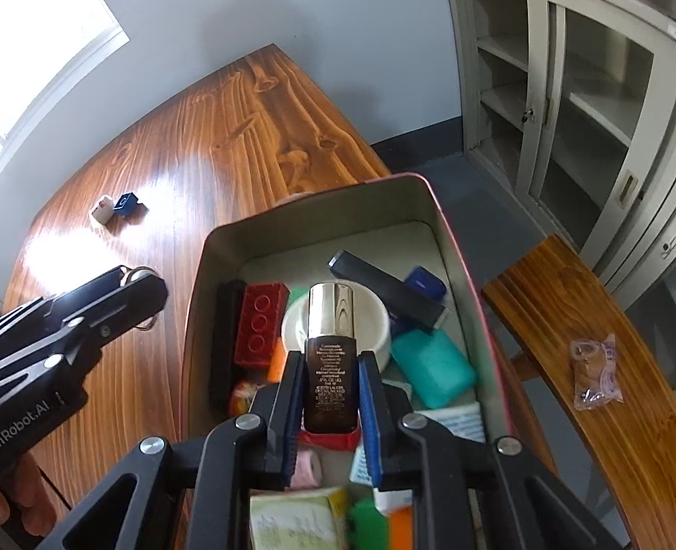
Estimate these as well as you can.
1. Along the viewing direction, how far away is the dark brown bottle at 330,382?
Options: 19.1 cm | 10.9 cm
10.9 cm
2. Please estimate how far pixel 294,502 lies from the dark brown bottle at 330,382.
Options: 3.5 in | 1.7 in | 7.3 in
3.5 in
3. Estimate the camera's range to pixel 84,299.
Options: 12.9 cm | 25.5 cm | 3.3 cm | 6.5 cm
12.9 cm
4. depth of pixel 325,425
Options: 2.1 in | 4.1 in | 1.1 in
4.1 in
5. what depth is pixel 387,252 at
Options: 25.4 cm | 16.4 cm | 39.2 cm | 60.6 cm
25.4 cm
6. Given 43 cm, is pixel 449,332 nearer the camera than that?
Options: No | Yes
Yes
